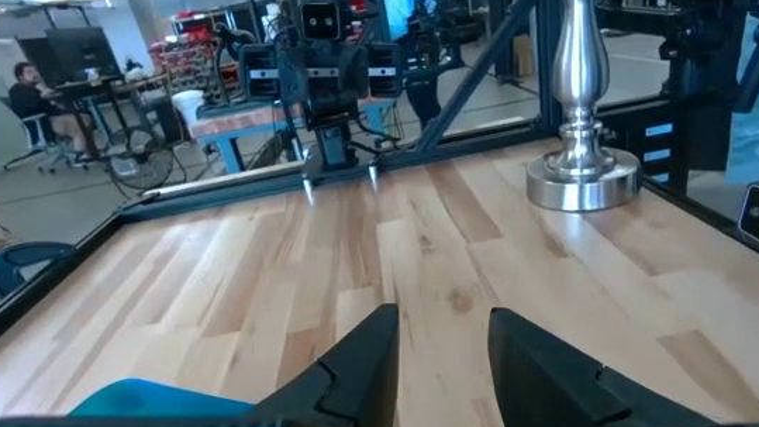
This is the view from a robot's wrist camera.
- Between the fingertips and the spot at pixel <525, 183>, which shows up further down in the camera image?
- The fingertips
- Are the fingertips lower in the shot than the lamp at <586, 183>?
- Yes
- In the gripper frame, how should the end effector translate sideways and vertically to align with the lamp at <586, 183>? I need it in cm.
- Right by 18.2cm, down by 4.7cm
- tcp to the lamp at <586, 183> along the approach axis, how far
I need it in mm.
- Approximately 404mm
